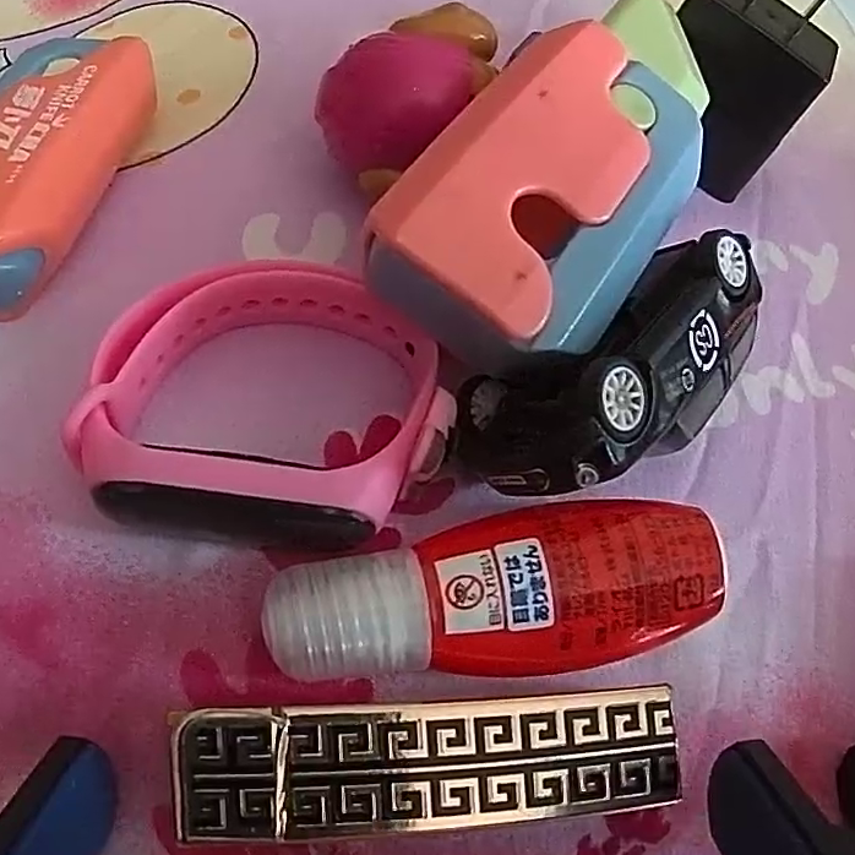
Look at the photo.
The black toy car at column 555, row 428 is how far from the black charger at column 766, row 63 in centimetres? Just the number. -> 11.1
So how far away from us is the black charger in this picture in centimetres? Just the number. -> 13.1
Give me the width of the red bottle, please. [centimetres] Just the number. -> 2.5
